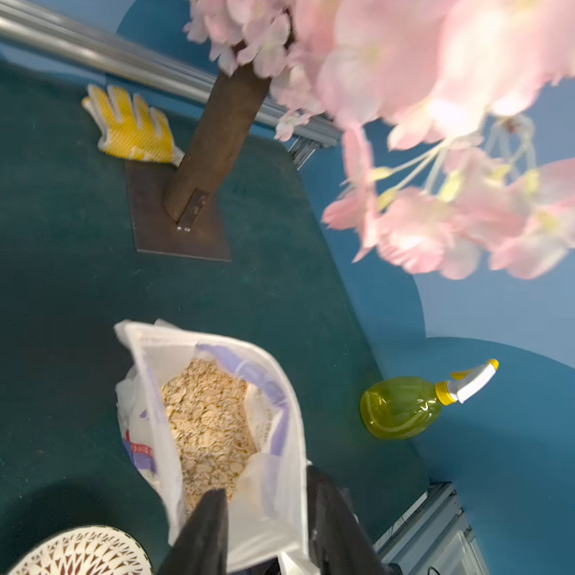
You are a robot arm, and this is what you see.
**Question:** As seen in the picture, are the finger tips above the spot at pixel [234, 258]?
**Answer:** no

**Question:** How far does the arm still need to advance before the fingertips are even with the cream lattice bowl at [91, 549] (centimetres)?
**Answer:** 8.4 cm

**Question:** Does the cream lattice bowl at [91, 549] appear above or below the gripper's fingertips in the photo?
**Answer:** below

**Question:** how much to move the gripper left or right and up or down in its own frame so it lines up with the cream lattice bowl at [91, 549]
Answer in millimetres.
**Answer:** left by 140 mm; down by 183 mm

